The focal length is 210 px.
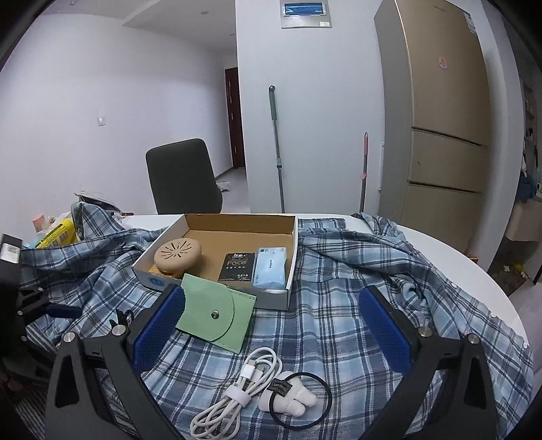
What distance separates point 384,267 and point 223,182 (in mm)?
3462

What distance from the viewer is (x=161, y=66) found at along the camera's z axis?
1730 millimetres

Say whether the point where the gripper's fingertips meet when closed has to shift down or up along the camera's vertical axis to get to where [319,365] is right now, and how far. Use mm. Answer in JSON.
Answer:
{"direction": "down", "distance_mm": 101}

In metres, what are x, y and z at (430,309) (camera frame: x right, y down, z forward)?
(0.203, 0.106, 0.190)

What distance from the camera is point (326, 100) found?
1104mm

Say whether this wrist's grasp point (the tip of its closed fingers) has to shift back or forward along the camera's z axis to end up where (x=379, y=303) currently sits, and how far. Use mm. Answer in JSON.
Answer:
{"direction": "back", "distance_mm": 44}

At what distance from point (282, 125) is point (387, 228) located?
1109 millimetres

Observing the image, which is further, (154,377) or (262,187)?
(262,187)

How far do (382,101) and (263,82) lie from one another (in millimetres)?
784

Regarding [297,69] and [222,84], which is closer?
[297,69]

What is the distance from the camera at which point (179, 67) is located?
6.706 ft

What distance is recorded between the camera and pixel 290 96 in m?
1.143

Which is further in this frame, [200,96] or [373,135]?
[200,96]

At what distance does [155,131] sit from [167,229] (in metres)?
2.267

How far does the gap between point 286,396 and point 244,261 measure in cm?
20.1

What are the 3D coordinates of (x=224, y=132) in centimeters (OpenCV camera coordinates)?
(-89.4, -182.6, 371.9)

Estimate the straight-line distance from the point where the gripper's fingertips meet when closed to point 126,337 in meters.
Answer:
0.091

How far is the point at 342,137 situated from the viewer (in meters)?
1.195

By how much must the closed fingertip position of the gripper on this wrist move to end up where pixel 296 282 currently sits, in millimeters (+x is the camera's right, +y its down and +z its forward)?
(37, 44, 161)

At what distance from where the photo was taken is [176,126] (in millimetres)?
2341

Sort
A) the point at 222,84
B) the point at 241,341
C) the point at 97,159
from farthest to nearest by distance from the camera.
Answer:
the point at 222,84 > the point at 97,159 > the point at 241,341

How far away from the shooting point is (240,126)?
12.459 feet

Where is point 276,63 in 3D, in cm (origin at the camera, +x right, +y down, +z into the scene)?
(4.4, -105.0, 104.4)

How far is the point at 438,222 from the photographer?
807mm

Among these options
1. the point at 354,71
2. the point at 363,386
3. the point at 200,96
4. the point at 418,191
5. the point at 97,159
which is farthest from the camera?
the point at 200,96

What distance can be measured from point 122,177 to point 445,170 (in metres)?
2.451

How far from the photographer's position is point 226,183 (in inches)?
133.63
